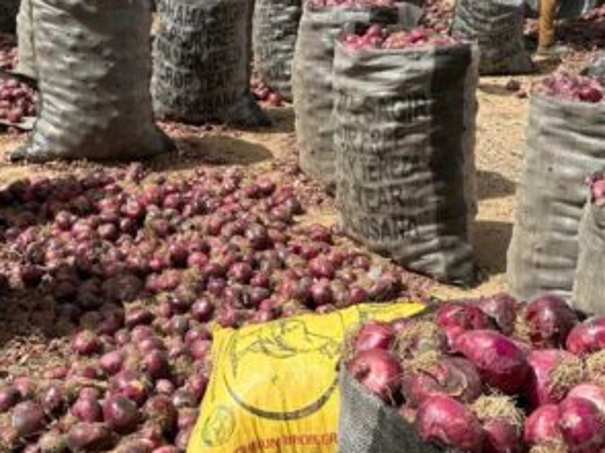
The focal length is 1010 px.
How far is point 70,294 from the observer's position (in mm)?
4098

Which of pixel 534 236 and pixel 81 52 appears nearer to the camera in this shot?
pixel 534 236

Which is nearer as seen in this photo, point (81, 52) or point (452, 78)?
point (452, 78)

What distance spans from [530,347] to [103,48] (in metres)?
3.97

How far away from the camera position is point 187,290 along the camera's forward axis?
4.13 metres

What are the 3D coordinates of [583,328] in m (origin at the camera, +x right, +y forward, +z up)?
(0.53, 1.89, -0.19)

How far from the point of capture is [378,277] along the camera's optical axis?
4.24m

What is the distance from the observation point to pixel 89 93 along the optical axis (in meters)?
5.47

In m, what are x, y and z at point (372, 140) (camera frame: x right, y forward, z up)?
(0.31, 4.45, 0.38)

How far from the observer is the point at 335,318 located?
2930mm

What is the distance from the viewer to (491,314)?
1970mm

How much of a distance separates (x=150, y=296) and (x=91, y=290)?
24 cm

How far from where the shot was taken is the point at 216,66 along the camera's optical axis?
6416mm

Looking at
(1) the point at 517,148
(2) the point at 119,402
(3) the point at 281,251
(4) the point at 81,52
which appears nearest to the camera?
(2) the point at 119,402

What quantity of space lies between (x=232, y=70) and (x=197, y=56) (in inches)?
10.6

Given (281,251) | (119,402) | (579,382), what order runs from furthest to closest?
(281,251), (119,402), (579,382)

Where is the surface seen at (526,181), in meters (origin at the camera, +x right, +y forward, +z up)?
(0.87, 3.93, 0.18)

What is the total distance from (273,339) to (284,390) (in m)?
0.21

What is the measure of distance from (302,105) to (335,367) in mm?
3029

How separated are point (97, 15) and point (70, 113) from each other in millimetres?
556

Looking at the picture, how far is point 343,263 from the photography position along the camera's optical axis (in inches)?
176

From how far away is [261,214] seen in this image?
496 cm

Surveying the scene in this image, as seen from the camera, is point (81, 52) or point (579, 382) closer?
point (579, 382)
